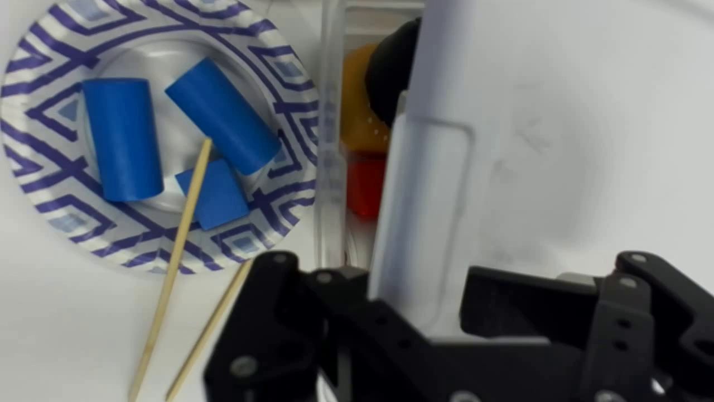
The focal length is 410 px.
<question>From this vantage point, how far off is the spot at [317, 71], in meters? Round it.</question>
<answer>Roughly 0.25 m.</answer>
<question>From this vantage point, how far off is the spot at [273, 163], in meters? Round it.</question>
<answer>Roughly 0.26 m.</answer>
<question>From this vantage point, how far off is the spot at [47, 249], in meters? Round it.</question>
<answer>Roughly 0.24 m.</answer>
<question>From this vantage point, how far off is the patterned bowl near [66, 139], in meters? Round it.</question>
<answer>Roughly 0.23 m.</answer>
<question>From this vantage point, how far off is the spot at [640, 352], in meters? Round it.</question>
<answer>Roughly 0.08 m.</answer>
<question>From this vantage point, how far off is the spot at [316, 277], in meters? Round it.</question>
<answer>Roughly 0.12 m.</answer>
